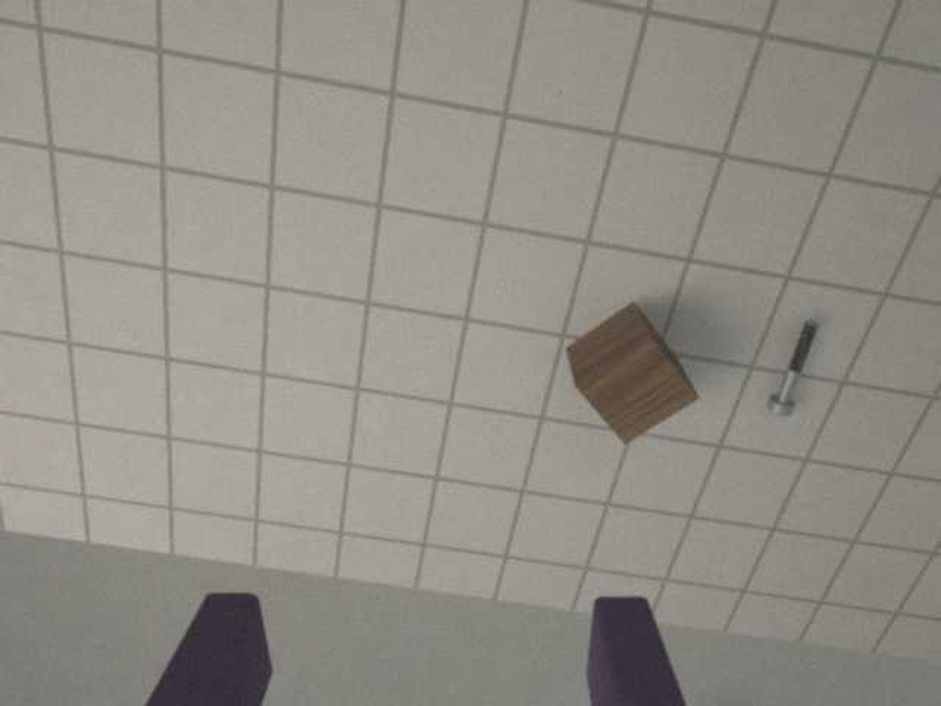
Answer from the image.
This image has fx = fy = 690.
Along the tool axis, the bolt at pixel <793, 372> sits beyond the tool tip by 18.0cm.
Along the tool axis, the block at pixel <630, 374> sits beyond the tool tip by 15.2cm.
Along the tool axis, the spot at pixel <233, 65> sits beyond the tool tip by 18.9cm.
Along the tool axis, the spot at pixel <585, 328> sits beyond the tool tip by 18.9cm.
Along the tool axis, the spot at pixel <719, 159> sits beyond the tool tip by 18.9cm.
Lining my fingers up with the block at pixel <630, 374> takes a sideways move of 6.9cm to the right.
